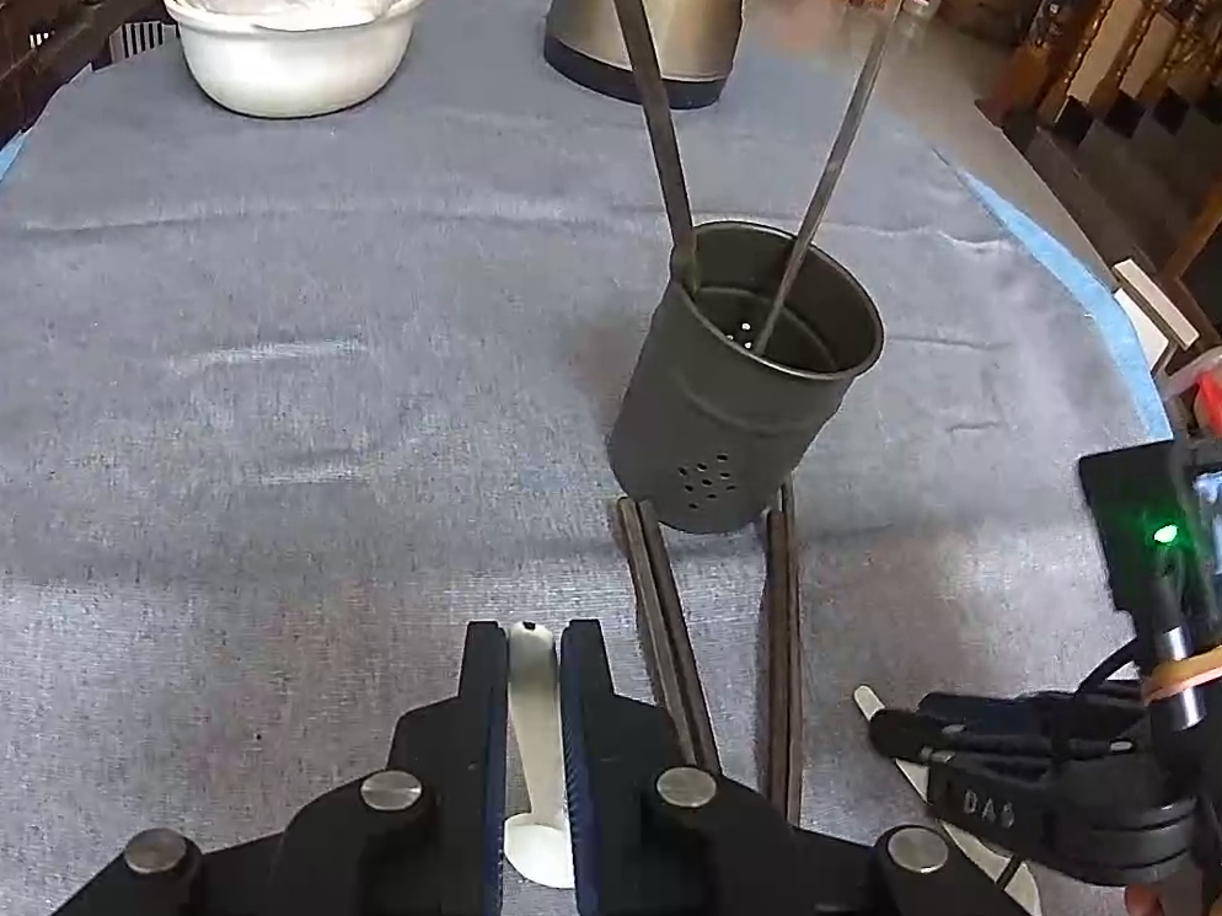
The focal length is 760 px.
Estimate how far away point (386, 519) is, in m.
0.285
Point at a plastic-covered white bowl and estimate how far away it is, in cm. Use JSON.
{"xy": [252, 68], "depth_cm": 41.0}
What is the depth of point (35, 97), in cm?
45.0
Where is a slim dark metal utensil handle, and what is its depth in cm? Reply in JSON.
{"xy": [642, 46], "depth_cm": 19.2}
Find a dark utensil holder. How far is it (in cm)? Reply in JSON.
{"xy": [717, 423], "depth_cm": 25.8}
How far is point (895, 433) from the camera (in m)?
0.362
